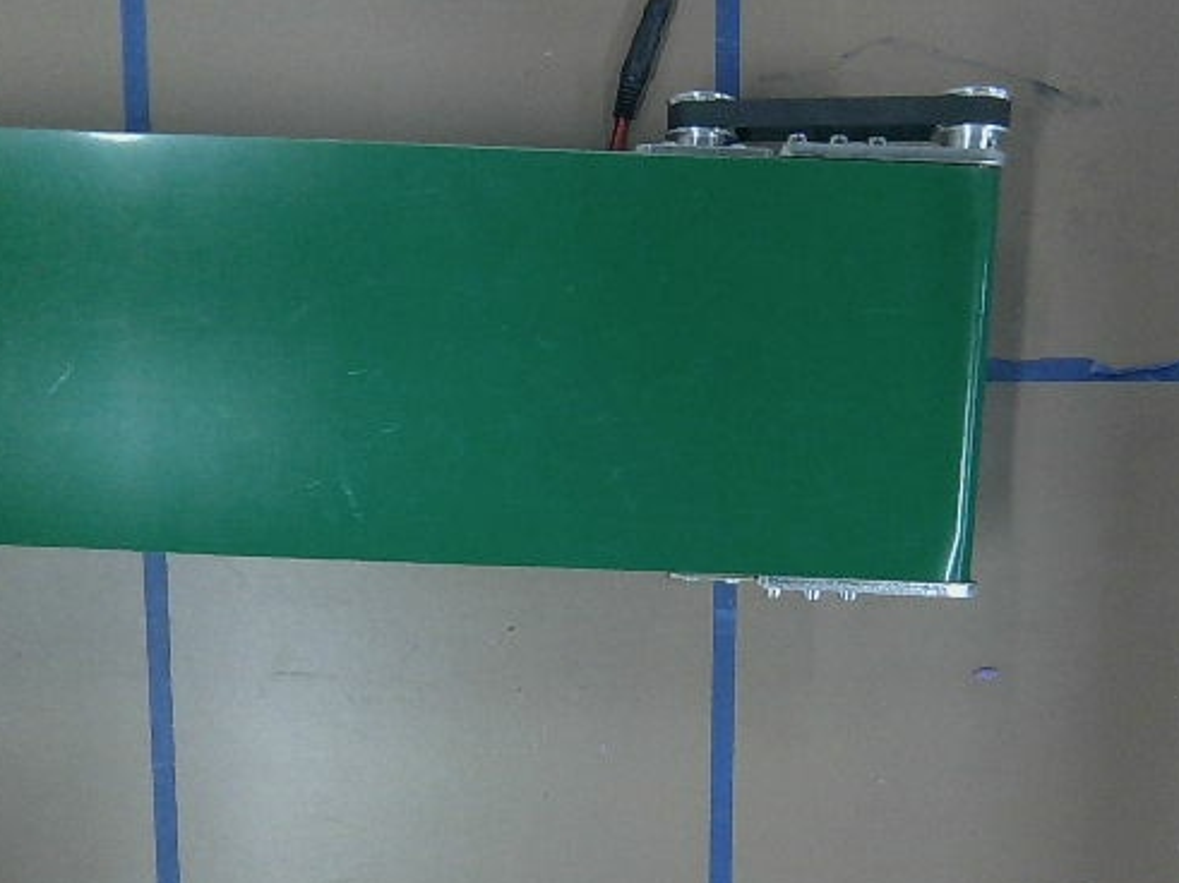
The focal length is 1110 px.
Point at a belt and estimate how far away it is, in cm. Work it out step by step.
Position in the image: (409, 346)
Endpoints: (420, 147), (420, 562)
Size in pixels = 562 - 147 = 415 px
Real size ~ 15.0 cm
Depth = focal length * real size / size in pixels = 1110 * 15.0 / 415 = 40.1 cm
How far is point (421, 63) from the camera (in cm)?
45.6
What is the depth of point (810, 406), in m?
0.407
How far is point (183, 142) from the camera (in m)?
0.396
